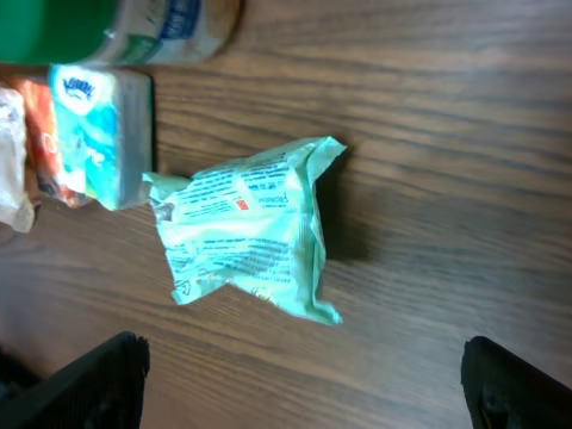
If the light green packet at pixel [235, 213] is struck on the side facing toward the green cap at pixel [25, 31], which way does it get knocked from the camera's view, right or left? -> right
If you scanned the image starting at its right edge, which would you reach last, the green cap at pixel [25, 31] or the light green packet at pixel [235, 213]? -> the green cap
